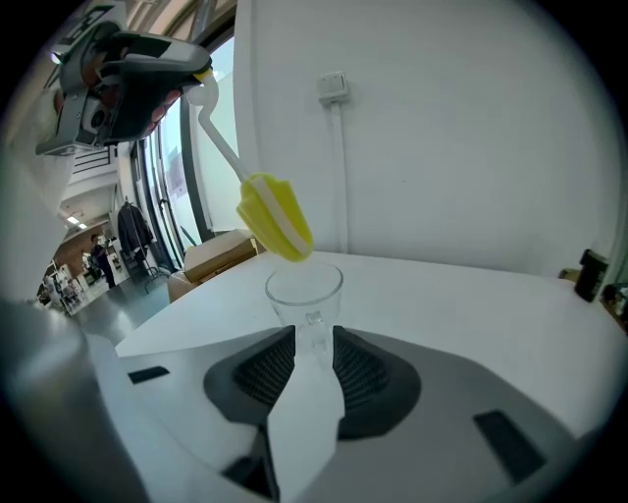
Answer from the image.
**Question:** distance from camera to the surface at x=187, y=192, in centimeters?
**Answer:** 100.5 cm

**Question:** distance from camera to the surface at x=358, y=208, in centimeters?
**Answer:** 41.3 cm

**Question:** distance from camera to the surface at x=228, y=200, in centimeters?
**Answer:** 97.0 cm

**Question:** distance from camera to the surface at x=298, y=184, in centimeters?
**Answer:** 44.2 cm

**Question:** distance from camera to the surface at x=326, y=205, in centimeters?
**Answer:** 44.2 cm

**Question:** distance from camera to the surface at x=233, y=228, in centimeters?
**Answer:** 106.9 cm

